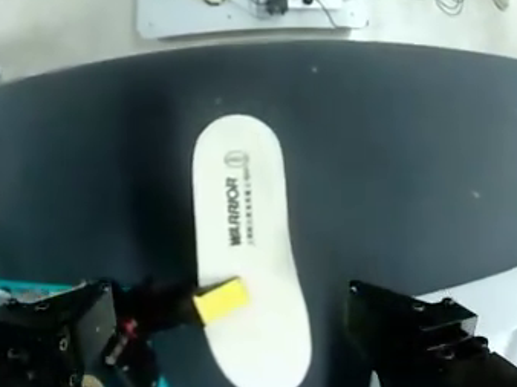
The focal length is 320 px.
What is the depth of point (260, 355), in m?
0.241
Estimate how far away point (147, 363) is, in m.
0.246
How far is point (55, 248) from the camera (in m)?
0.471
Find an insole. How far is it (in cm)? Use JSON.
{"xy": [260, 341], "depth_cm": 24.0}
